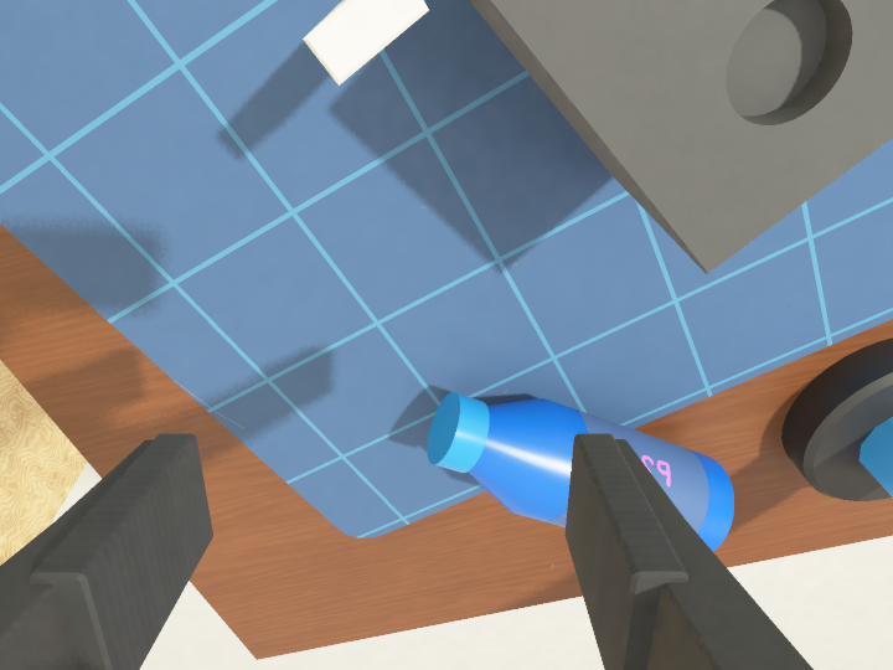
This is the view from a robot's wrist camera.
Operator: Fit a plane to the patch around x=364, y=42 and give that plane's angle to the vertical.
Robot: 90 degrees
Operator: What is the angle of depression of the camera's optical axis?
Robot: 56 degrees
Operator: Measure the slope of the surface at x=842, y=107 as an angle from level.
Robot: 0 degrees
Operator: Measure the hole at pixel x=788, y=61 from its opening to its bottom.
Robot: 8 millimetres
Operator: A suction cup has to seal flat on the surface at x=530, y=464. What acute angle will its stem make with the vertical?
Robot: 38 degrees
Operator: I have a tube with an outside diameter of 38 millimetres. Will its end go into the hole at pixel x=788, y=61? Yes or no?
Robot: no
